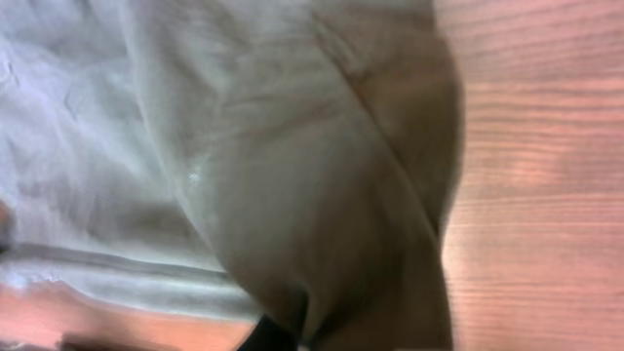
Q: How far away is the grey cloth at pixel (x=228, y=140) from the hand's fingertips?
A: approximately 0.175 meters
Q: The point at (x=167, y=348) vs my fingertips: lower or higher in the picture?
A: lower
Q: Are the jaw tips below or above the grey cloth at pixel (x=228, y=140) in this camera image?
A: below
